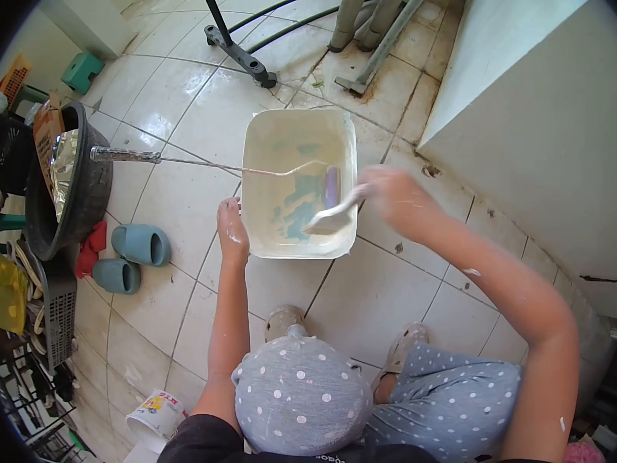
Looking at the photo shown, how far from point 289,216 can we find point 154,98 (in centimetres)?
69.6

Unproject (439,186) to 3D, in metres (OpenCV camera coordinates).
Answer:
(0.363, -0.126, 0.581)

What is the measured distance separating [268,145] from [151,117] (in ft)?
1.633

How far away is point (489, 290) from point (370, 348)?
0.451m

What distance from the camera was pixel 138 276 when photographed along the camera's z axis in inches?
23.33

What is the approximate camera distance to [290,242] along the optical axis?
59.1 cm

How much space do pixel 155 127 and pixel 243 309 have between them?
0.671 m

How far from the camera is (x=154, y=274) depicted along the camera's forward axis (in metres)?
0.601

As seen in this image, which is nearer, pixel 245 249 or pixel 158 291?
pixel 245 249

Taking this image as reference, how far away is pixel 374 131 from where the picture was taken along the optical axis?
23.22 inches

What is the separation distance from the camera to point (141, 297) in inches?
23.79

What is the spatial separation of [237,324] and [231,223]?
0.175 meters

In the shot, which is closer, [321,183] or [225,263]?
[225,263]

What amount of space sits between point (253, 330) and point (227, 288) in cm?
26.4

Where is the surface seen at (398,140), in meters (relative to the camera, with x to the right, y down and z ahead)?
(0.246, -0.254, 0.589)

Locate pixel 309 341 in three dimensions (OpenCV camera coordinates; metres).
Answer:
(0.000, 0.111, 0.223)

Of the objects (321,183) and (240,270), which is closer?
(240,270)

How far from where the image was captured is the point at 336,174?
1.836 feet

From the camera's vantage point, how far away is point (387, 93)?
1.948 feet

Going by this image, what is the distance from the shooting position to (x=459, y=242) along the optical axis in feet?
0.751

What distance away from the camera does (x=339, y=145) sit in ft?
1.777
